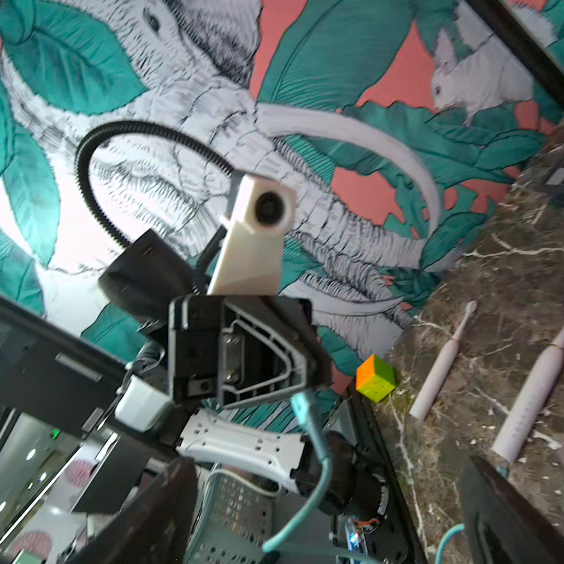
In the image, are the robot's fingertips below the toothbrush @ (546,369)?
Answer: Yes.
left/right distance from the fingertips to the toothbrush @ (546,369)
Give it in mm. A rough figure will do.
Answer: 251 millimeters right, more or less.
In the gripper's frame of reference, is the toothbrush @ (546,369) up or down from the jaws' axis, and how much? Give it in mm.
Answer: It's 148 millimeters down in the gripper's frame.
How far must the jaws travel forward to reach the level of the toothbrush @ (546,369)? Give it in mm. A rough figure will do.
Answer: About 225 millimeters along the axis.
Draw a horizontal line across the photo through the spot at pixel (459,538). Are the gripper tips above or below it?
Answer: In the photo, the gripper tips are above the spot at pixel (459,538).
